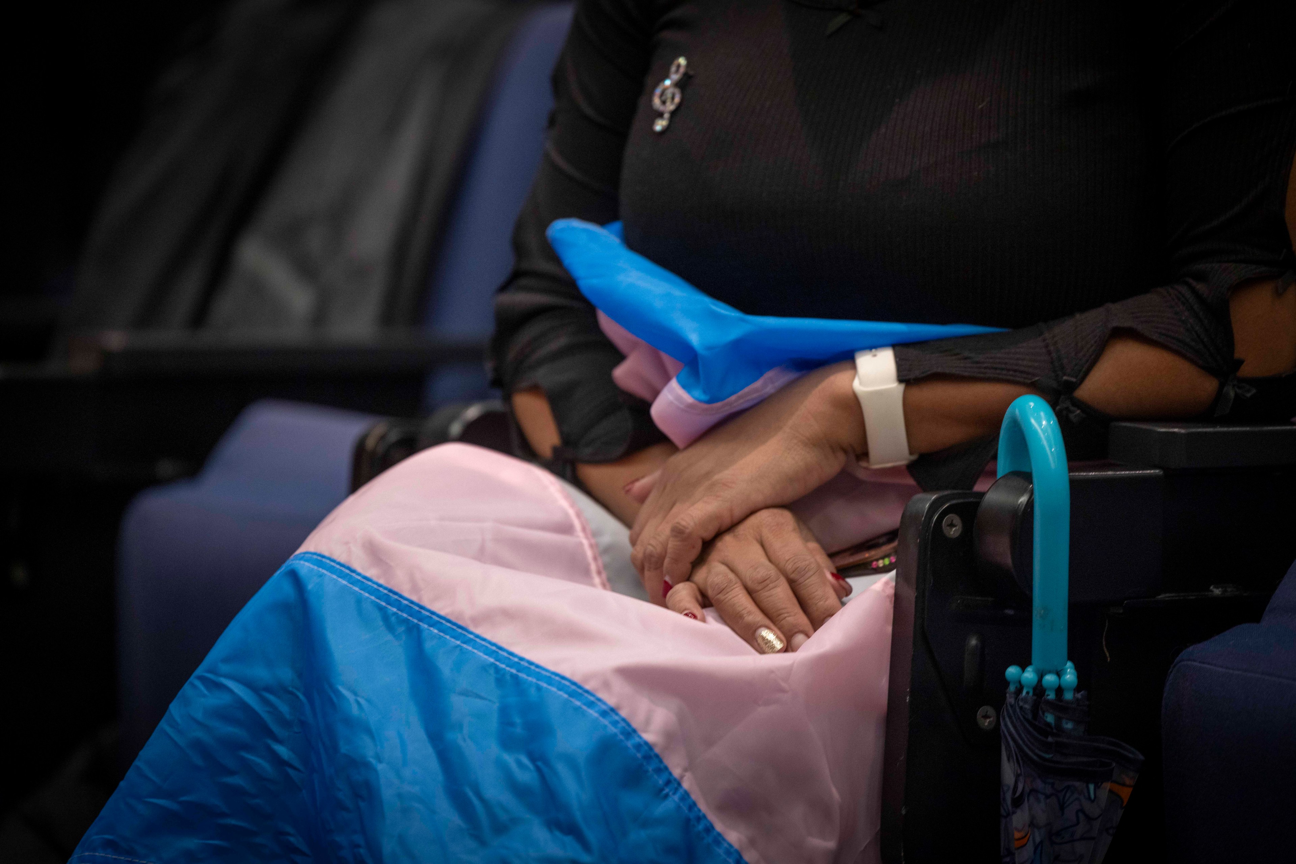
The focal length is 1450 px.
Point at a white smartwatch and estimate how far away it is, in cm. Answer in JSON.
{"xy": [882, 408], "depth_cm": 73.3}
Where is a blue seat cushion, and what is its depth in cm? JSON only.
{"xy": [220, 543], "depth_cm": 126.1}
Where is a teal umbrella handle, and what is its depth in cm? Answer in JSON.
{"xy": [1050, 524], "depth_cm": 62.0}
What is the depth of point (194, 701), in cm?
67.7
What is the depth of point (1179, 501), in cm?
67.8
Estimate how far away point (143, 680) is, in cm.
128.9
